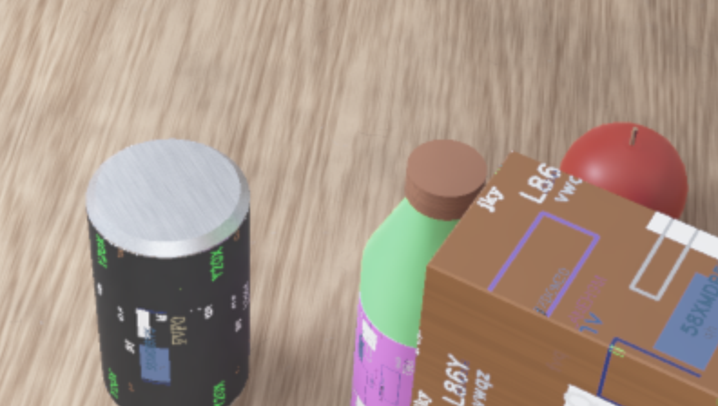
Q1. The can at (171, 280) is how far from the camera? (Unit: metres) Format: JSON
A1. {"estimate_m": 0.689}

Q2. Estimate the distance from the camera to the point at (138, 151). (Unit: metres) Format: JSON
A2. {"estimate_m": 0.712}

Q3. Estimate the real-world distance between the point at (124, 256) and the can at (171, 280). (Unit: metres) Format: JSON
A3. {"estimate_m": 0.021}

Q4. distance between the point at (425, 185) and the point at (138, 151)? (Unit: metres) Format: JSON
A4. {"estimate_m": 0.145}

Q5. Does the camera see the point at (238, 120) from a shorter distance than the point at (147, 205)? Format: JSON
A5. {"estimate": false}

Q6. How far is the point at (124, 256) from me, looking through this camera? (Unit: metres) Format: JSON
A6. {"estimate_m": 0.684}

Q7. How far from the point at (608, 347) is the point at (145, 303)? (Unit: metres) Format: JSON
A7. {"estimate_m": 0.239}

Q8. what depth is the point at (425, 185) at
(Unit: metres) Format: JSON
A8. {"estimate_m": 0.625}

